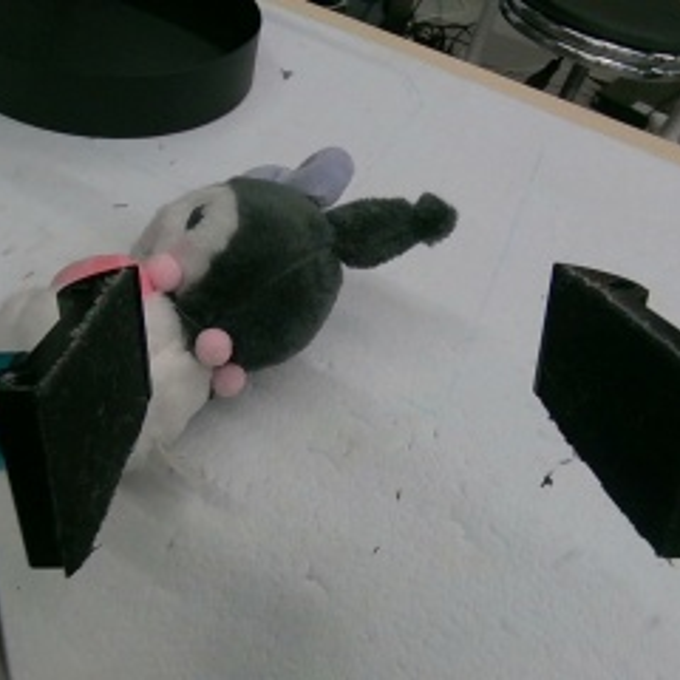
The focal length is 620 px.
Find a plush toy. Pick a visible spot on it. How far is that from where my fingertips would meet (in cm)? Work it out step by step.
Where the fingertips would meet: pixel (342, 375), depth: about 11.2 cm
Plush toy: pixel (242, 247), depth: about 16.0 cm
Forward = object depth - fingertip depth = 16.0 - 11.2 = 4.8 cm
Right of the fingertips: about -2.2 cm
Down from the fingertips: about -3.0 cm
Straight-line distance = sqrt(forward^2 + right^2 + down^2) = sqrt(4.8^2 + (-2.2)^2 + (-3.0)^2) = 6.1 cm
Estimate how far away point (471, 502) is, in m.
0.187
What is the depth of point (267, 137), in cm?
29.8
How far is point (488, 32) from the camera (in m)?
1.664
